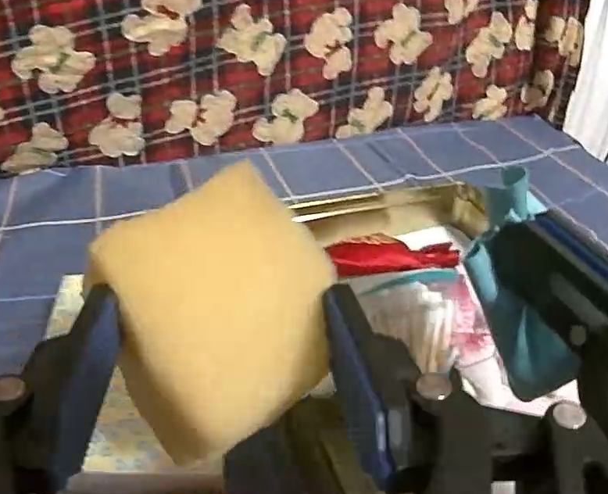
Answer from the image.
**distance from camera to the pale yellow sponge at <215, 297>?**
About 4 in from the camera.

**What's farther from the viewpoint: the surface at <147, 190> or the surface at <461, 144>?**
The surface at <461, 144> is more distant.

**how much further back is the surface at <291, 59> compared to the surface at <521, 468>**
Depth difference is 16 in.

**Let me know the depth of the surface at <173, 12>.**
Somewhere near 15 in.

